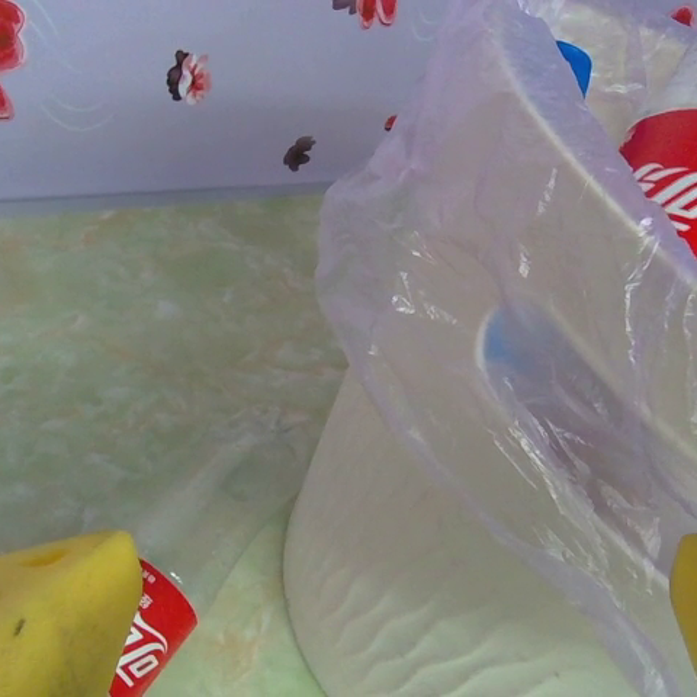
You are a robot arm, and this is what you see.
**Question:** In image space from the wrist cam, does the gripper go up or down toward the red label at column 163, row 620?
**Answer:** Looks like down.

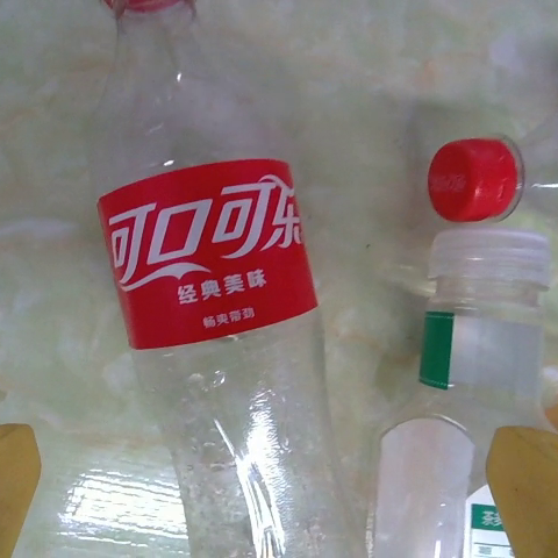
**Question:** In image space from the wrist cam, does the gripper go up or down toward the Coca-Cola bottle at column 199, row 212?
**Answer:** Looks like up.

